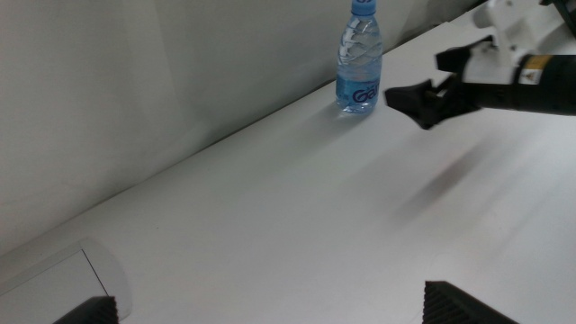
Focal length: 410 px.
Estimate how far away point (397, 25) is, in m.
0.750
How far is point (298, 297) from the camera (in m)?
0.418
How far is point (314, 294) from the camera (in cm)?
41.8
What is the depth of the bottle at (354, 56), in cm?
58.6
